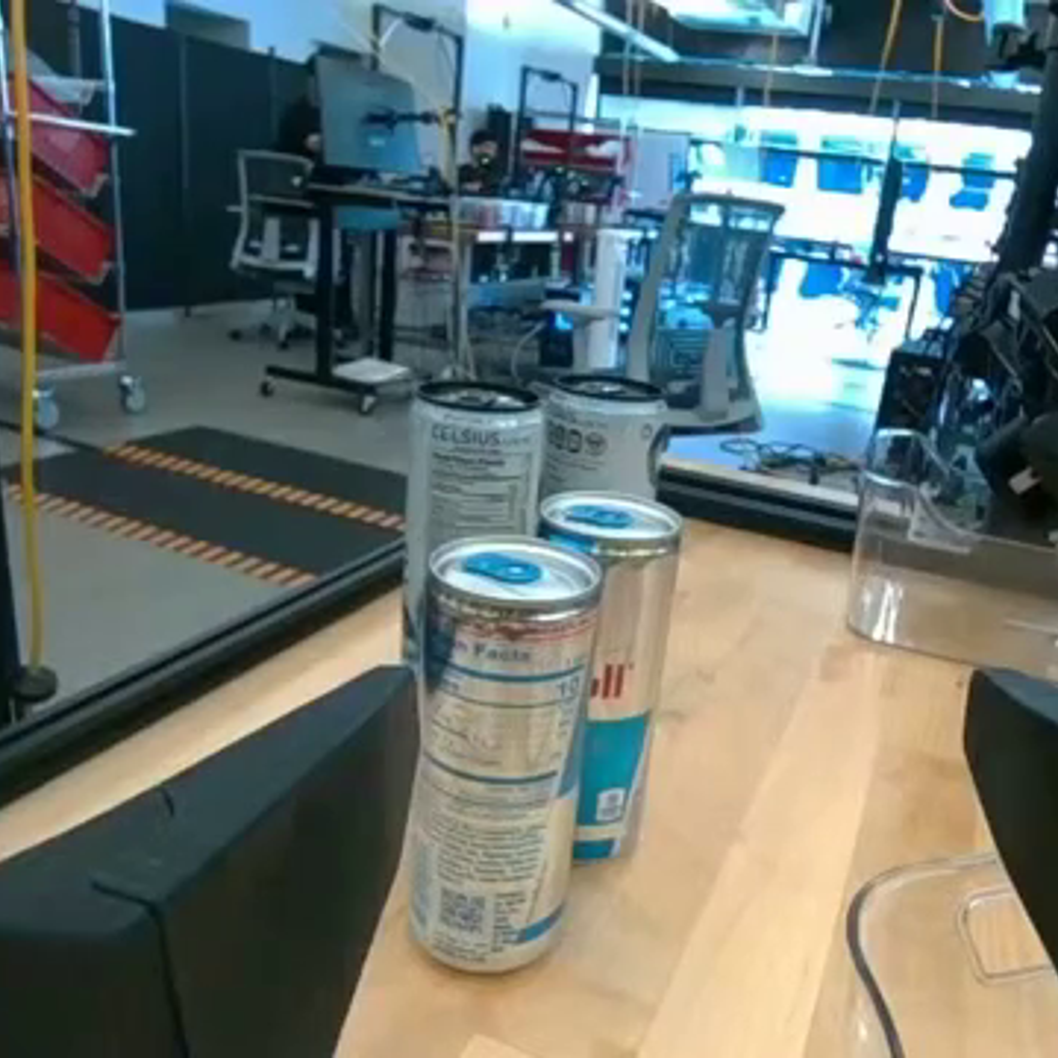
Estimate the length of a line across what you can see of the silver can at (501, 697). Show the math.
Actual size ≈ 14.2 cm
Edge pixels: (472, 968), (519, 538)
Apparent size = √((519 − 472)² + (968 − 538)²) = 433 px
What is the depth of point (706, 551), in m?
0.689
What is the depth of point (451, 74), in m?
4.078
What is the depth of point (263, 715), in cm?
43.6
